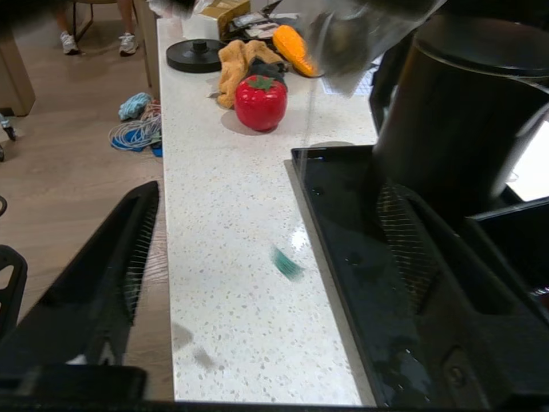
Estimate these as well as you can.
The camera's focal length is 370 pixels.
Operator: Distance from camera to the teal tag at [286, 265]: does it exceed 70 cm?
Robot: No
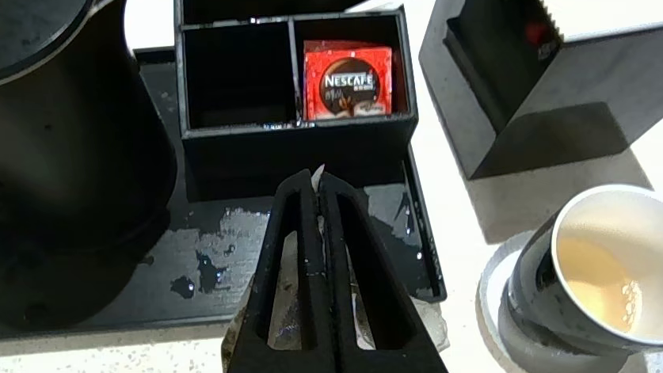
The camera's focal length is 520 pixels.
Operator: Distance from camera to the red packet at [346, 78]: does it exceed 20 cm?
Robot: Yes
